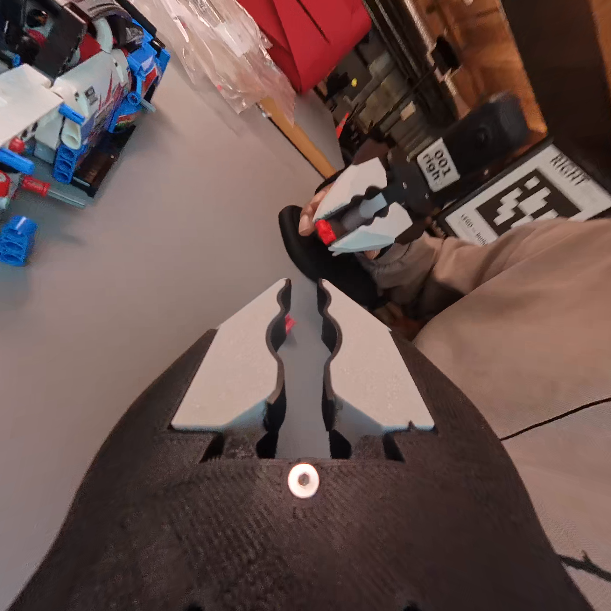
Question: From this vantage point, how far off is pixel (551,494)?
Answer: Close to 6 inches.

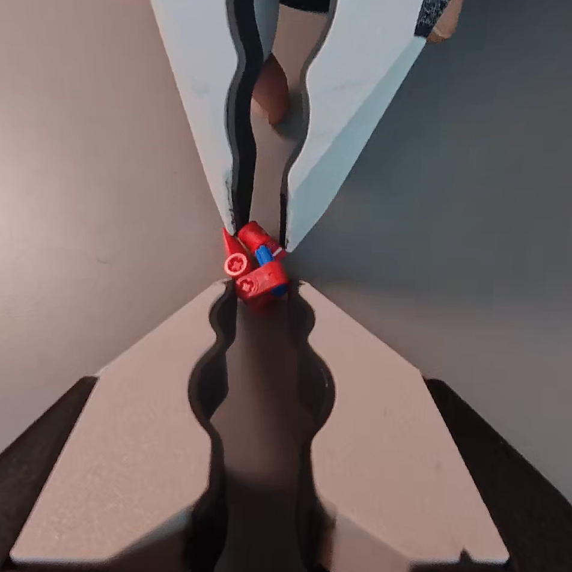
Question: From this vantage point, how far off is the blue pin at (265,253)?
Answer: Close to 6 inches.

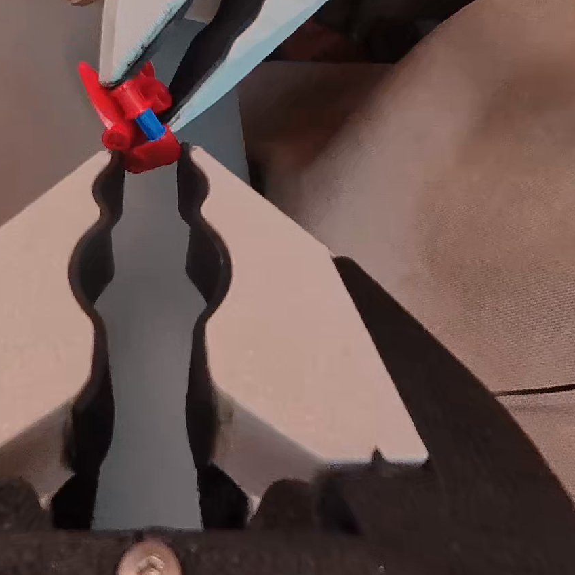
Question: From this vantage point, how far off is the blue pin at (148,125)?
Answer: Close to 5 inches.

